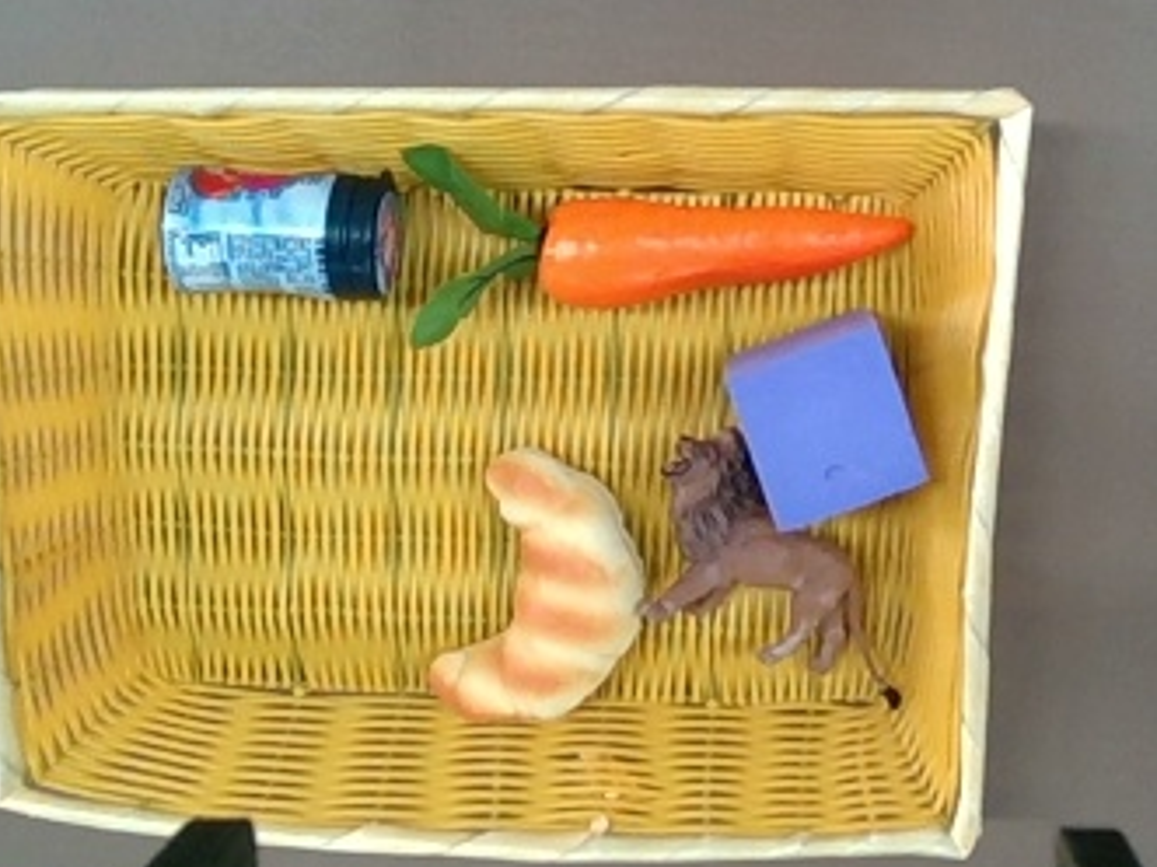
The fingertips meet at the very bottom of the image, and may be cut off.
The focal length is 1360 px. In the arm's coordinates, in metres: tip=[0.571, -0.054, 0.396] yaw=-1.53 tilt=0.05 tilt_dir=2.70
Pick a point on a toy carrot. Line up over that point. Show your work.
Toy carrot: at (606, 253)
Spot straight below the gripper: (742, 381)
Offset right in the image ≈ -0.051 m
Offset up in the image ≈ 0.046 m
Image right, in the arm's axes = (cos(yaw), sin(yaw)) = (cos(-1.53), sin(-1.53)) = (0.041, -0.999)
Image up, in the arm's axes = (-sin(yaw), cos(yaw)) = (0.999, 0.041)
Move = offset right * image right + offset up * image up = -0.051 * (0.041, -0.999) + 0.046 * (0.999, 0.041) = (0.044, 0.053) m
Target = tip + move = (0.571, -0.054) + (0.044, 0.053) = (0.615, -0.001) m
Length of the move = sqrt(0.044^2 + 0.053^2) = 0.069 m
Lined up before moving (within 0.02 m)? 0.069 >= 0.02, so no
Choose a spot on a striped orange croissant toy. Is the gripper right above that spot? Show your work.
Striped orange croissant toy: at (578, 596)
Spot straight below the gripper: (742, 381)
Offset right in the image ≈ -0.067 m
Offset up in the image ≈ -0.088 m
Image right, in the arm's axes = (cos(yaw), sin(yaw)) = (cos(-1.53), sin(-1.53)) = (0.041, -0.999)
Image up, in the arm's axes = (-sin(yaw), cos(yaw)) = (0.999, 0.041)
Move = offset right * image right + offset up * image up = -0.067 * (0.041, -0.999) + (-0.088) * (0.999, 0.041) = (-0.091, 0.063) m
Target = tip + move = (0.571, -0.054) + (-0.091, 0.063) = (0.480, 0.009) m
Length of the move = sqrt((-0.091)^2 + 0.063^2) = 0.111 m
Lined up (within 0.02 m)? 0.111 >= 0.02, so no
